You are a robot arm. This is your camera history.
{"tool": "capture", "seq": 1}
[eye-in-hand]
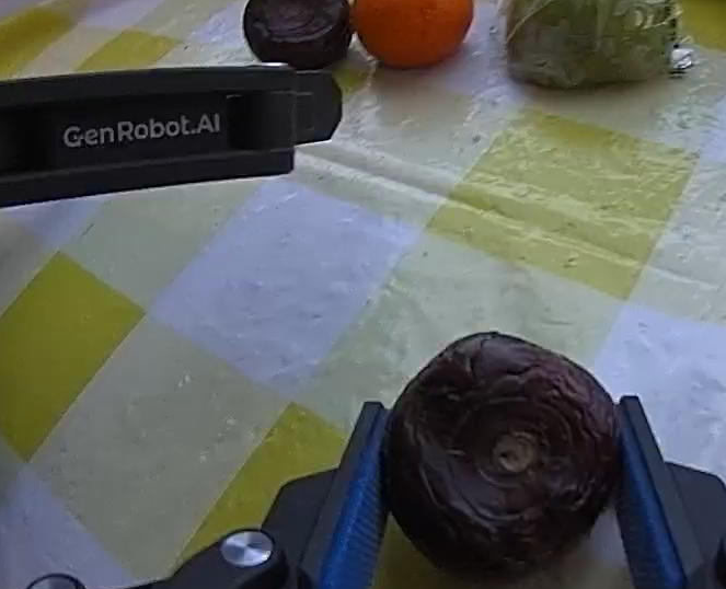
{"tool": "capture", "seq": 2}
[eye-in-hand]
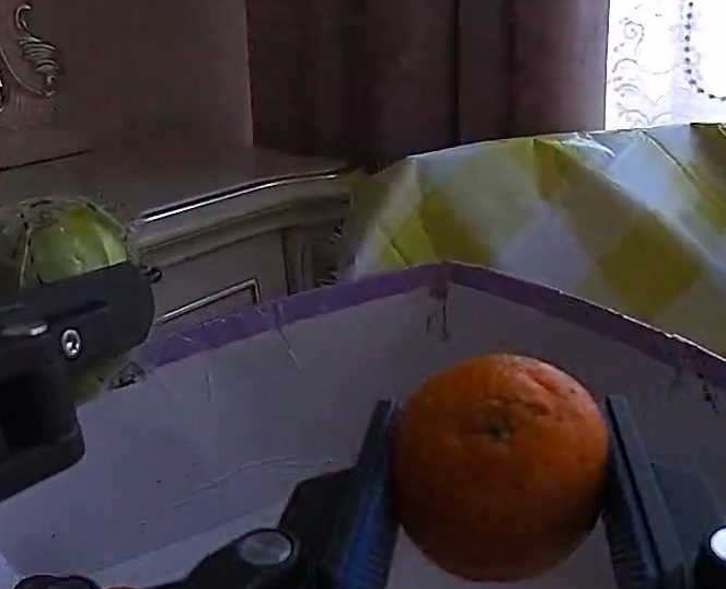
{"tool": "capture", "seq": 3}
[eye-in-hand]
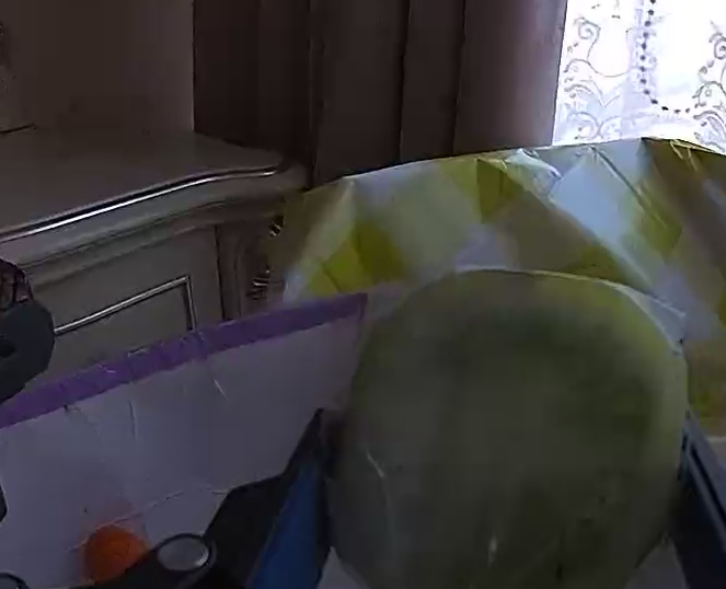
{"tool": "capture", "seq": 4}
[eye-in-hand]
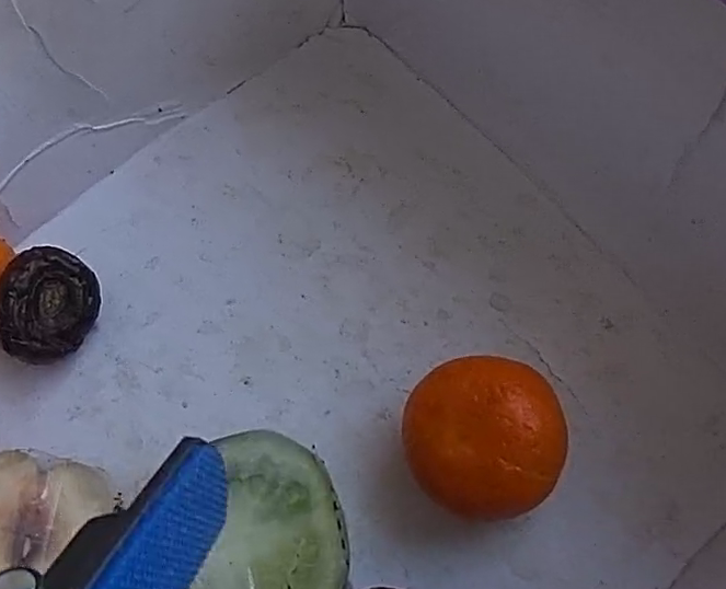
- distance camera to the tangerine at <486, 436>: 6 in
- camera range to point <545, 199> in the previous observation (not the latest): 17 in
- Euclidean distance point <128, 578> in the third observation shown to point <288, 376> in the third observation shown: 11 in
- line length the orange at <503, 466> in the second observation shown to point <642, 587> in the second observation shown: 1 in
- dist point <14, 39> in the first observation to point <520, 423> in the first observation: 15 in
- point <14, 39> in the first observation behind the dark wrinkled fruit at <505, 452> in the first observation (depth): 10 in
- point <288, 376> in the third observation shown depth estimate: 15 in
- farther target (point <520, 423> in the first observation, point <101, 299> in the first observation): point <101, 299> in the first observation
